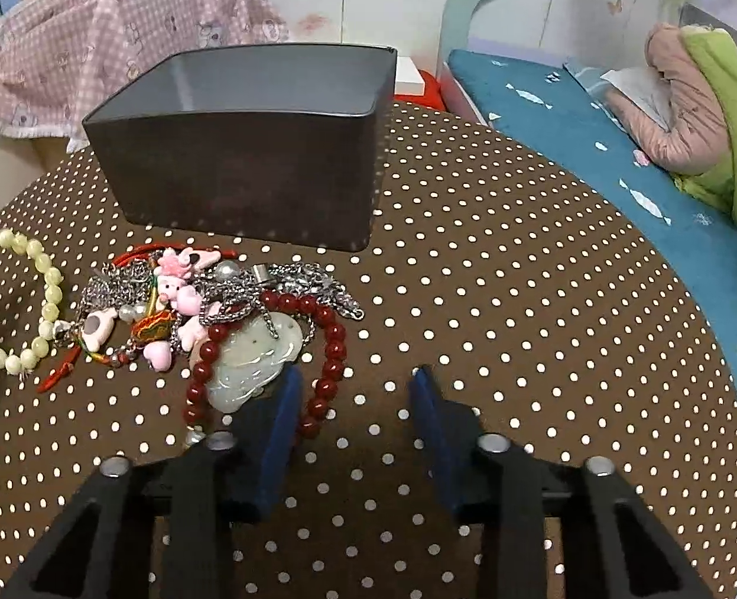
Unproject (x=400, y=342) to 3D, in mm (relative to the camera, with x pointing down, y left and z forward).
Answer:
(16, -12, 141)

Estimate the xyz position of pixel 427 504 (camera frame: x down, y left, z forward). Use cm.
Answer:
(6.7, -2.0, 10.6)

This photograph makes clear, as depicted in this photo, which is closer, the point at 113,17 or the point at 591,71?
the point at 113,17

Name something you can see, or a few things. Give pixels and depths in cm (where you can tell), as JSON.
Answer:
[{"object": "dark open box", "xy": [250, 183], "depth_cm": 14.0}, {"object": "dark red bead bracelet", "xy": [331, 363]}, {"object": "pale jade pendant", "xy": [253, 366], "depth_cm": 12.3}, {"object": "polka-dot desk", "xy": [502, 313], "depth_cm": 15.0}]

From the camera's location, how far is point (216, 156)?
13.0cm

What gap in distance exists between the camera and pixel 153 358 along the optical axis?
121 millimetres

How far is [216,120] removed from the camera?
11.6cm

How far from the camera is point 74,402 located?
0.113 meters

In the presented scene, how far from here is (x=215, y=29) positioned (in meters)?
0.724

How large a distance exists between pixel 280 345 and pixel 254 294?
25 millimetres

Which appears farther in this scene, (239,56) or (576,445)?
(239,56)

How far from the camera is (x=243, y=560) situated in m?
0.091

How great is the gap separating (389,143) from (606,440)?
207mm

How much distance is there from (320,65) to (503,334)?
0.146m

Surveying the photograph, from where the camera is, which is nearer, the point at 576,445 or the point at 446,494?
the point at 446,494

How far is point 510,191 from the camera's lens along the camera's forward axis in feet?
0.657

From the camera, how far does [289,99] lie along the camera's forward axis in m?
0.118

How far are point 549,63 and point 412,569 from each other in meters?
1.675
